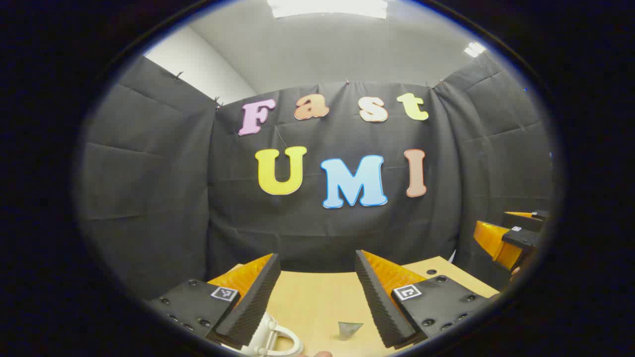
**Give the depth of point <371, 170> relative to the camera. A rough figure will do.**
~96 cm

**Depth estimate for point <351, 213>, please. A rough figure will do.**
~94 cm

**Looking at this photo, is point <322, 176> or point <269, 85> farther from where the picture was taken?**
point <269, 85>

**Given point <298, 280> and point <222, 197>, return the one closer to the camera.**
point <298, 280>

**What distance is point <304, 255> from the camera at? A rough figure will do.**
~94 cm

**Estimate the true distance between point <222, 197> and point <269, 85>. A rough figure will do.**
~261 cm

